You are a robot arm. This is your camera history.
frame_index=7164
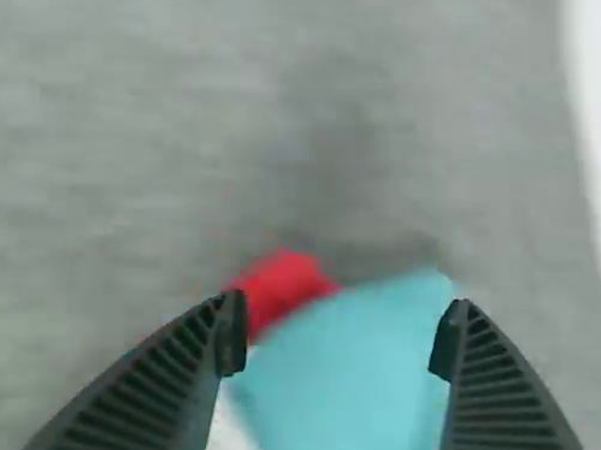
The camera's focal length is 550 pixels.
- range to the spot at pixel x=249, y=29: 12.7 inches.
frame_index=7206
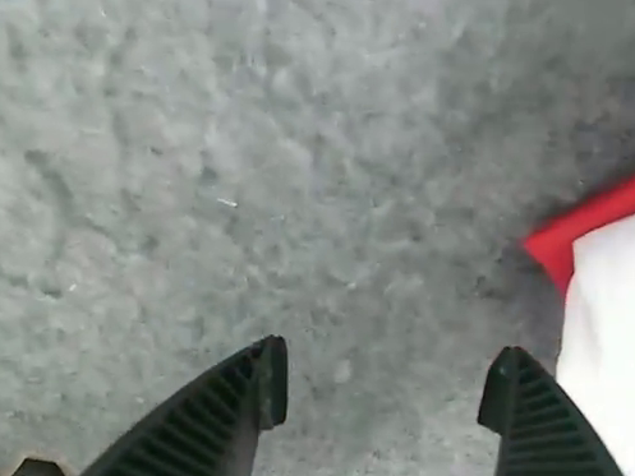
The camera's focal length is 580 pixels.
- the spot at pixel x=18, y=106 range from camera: 7.4 inches.
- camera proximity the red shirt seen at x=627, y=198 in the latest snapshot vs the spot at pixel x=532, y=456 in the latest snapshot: The spot at pixel x=532, y=456 in the latest snapshot.
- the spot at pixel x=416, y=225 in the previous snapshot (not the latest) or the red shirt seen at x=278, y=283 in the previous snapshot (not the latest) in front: The red shirt seen at x=278, y=283 in the previous snapshot (not the latest).
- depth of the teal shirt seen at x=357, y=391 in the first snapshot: 10.6 inches.
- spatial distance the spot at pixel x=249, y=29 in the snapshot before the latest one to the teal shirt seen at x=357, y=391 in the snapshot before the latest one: 8.4 inches.
